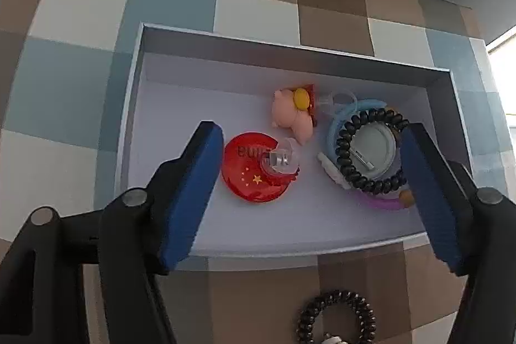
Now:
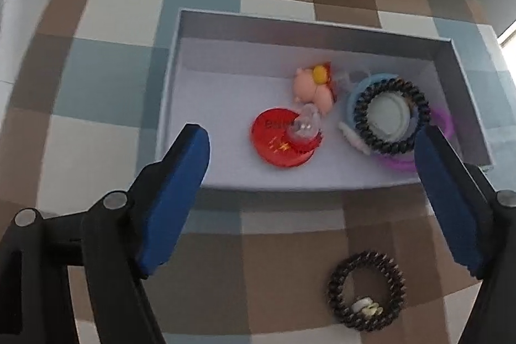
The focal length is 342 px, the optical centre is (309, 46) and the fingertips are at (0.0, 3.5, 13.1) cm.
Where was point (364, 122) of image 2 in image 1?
[346, 156]
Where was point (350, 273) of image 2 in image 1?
[320, 312]
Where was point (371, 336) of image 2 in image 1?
out of view
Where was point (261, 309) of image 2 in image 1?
out of view
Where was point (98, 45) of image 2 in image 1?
[53, 46]
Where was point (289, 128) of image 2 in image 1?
[264, 160]
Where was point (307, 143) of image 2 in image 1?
[283, 177]
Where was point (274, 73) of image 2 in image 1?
[250, 90]
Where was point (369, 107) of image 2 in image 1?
[353, 139]
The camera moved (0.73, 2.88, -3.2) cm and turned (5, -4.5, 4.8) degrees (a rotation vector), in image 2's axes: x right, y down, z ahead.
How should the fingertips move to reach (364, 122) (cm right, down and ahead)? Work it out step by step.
In image 1: (346, 156)
Lens distortion: small
Without the rotation = (346, 156) rotated by (-5, 4.5, -4.8) degrees = (386, 187)
Disparity in y = 187 - 122 = 65 px
Pixels from centre = 187 - 46 = 141 px
Depth = (focal length · move down - pixels from centre · move ahead) / disparity = (342 · 2.88 - 141 · (-3.2)) / 65 = (984.96 - (-451.2)) / 65 = 1436.16 / 65 = 22.1 cm
Right of the camera ≈ 3.7 cm
Down from the camera ≈ 5.1 cm
Offset = (right, down, depth) - fingertips = (3.7, 5.1, 22.1) - (0.0, 3.5, 13.1) = (3.7, 1.6, 9.0) cm
Between the fingers? no
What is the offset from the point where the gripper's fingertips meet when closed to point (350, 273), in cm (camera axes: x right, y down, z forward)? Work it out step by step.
In image 1: (320, 312)
Lens distortion: too large to triangulate
Estimated depth ≈ 17.2 cm
Right of the camera ≈ 2.5 cm
Down from the camera ≈ 13.7 cm
Offset = (right, down, depth) - fingertips = (2.5, 13.7, 17.2) - (0.0, 3.5, 13.1) = (2.5, 10.2, 4.1) cm
Between the fingers? no
